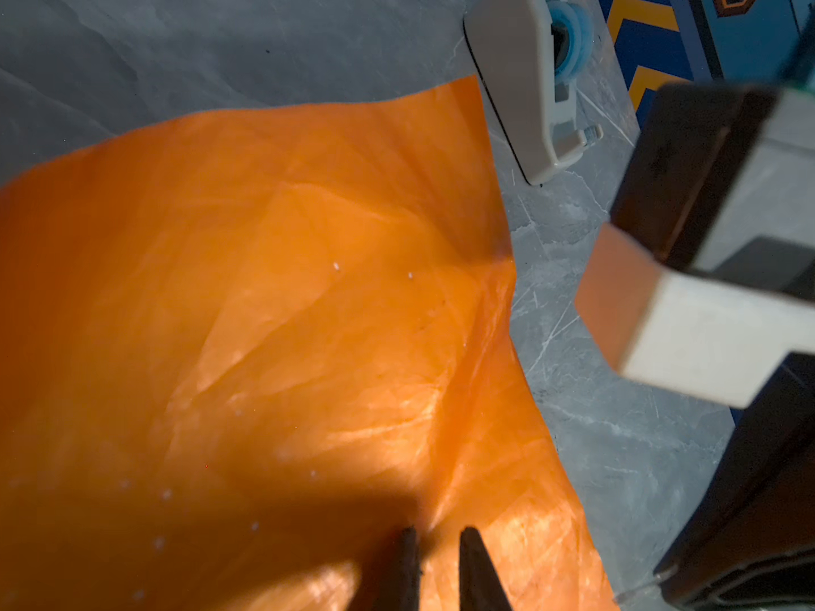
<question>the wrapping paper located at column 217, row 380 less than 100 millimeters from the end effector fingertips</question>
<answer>yes</answer>
